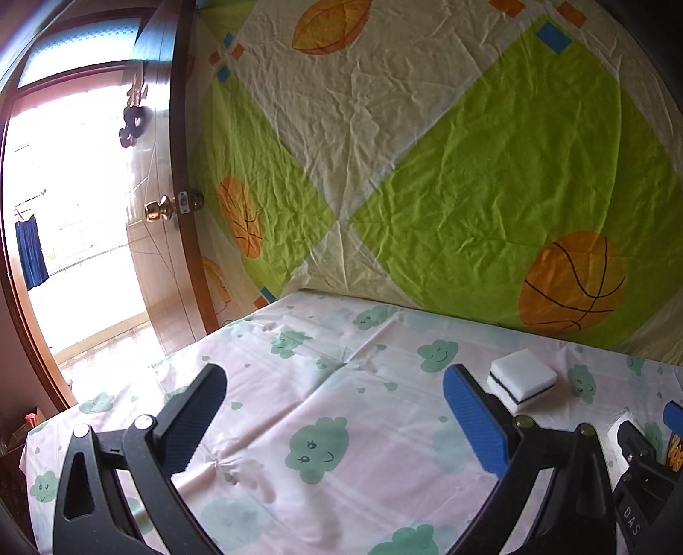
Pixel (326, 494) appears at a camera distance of 5 inches.
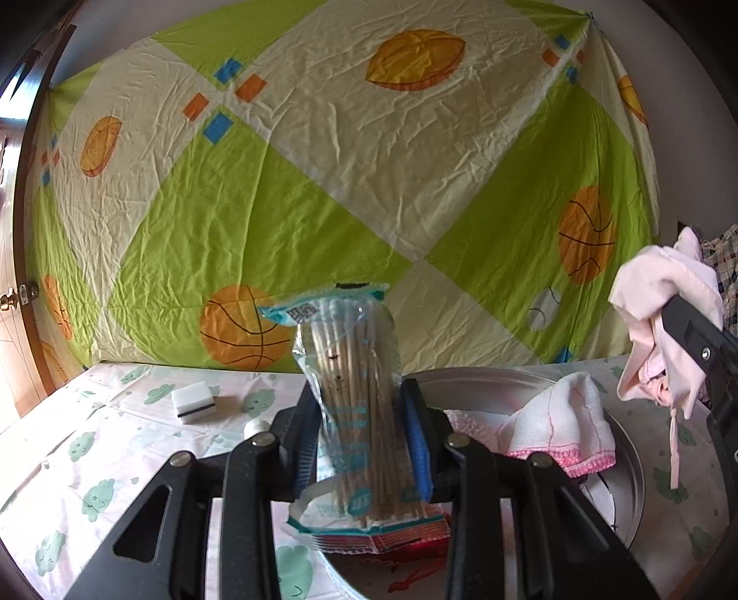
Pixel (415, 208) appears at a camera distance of 13 inches.
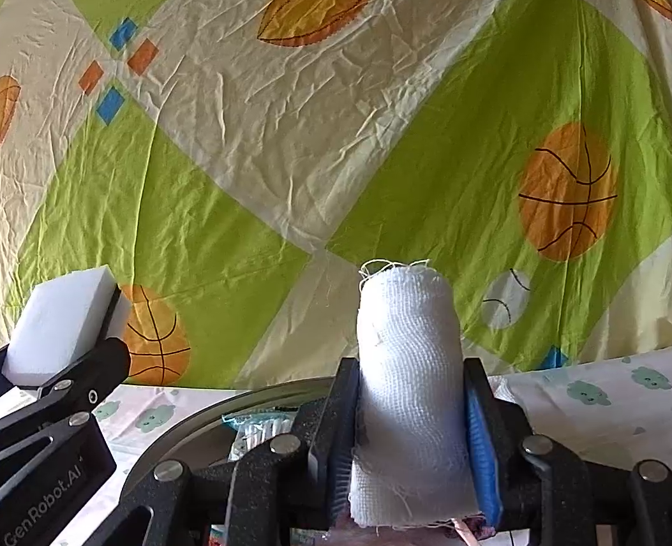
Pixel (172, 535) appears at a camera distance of 2 inches.
